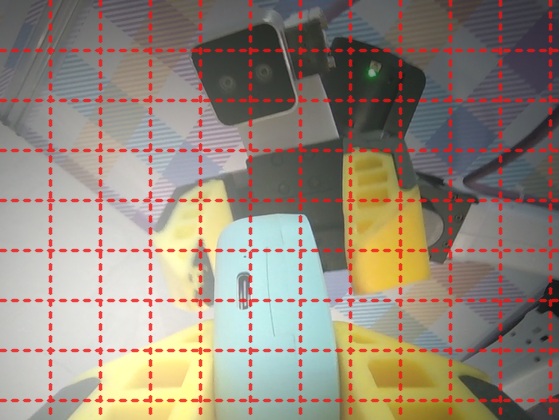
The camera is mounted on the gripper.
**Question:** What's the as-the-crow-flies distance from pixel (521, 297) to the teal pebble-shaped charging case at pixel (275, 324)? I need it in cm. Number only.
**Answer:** 78.0

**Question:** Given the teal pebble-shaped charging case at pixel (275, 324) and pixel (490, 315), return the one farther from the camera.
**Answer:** pixel (490, 315)

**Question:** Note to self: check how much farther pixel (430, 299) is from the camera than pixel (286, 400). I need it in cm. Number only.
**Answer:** 62.0

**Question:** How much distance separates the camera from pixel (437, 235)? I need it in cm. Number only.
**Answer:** 24.6

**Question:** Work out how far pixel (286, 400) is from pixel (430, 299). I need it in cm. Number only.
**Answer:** 70.7

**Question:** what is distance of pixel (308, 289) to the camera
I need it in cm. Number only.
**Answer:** 7.2

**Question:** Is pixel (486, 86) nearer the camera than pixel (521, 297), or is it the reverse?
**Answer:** pixel (486, 86)

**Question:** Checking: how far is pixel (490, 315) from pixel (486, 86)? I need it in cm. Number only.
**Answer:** 43.9

